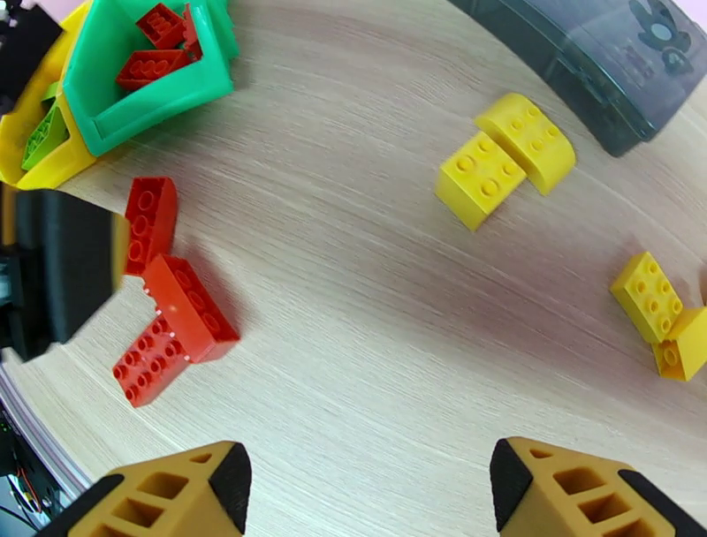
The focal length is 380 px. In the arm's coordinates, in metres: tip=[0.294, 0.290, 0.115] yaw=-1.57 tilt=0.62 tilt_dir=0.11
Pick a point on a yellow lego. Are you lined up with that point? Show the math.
Yellow lego: at (513, 122)
Where the gripper would land, going straight down: (385, 395)
Gap right in the image ≈ 0.077 m
Gap up in the image ≈ 0.150 m
Image right, in the arm's axes = (cos(yaw), sin(yaw)) = (cos(-1.57), sin(-1.57)) = (0.001, -1.000)
Image up, in the arm's axes = (-sin(yaw), cos(yaw)) = (1.000, 0.001)
Move = gap right × image right + gap up × image up = 0.077 × (0.001, -1.000) + 0.150 × (1.000, 0.001) = (0.150, -0.077) m
New position = tip + move = (0.294, 0.290) + (0.150, -0.077) = (0.444, 0.213) m
Distance to move = √(0.150² + (-0.077)²) = 0.169 m
Lined up (within 0.02 m)? 0.169 ≥ 0.02, so no
